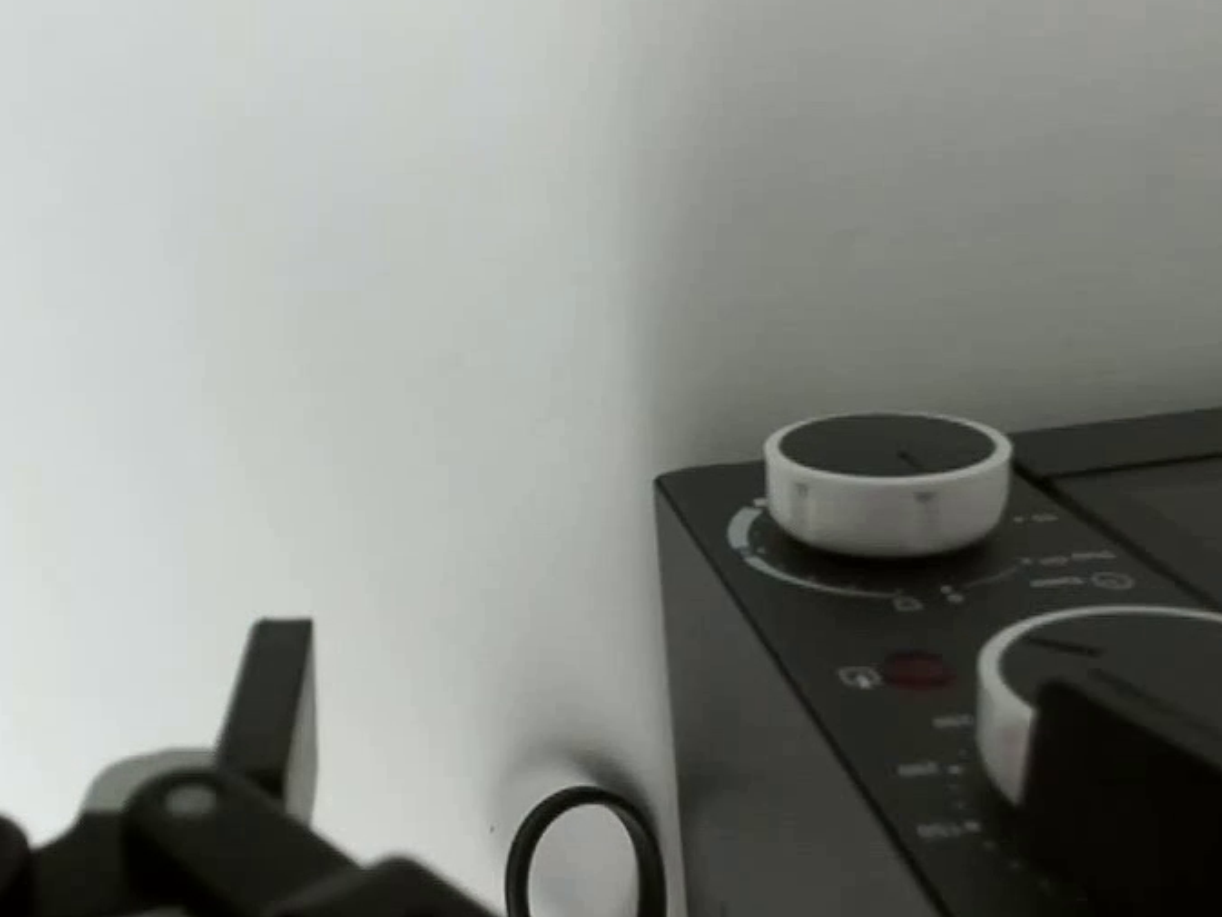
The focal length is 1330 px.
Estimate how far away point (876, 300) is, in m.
0.308
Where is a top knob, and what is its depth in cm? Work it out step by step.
Position in the image: (883, 478)
Edges: (767, 484), (1006, 484)
Size in pixels = 1006 − 767 = 239 px
True size ≈ 4.0 cm
Distance = focal length × true size / size in pixels = 1330 × 4.0 / 239 = 22.3 cm
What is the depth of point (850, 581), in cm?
23.1
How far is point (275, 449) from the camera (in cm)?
31.1
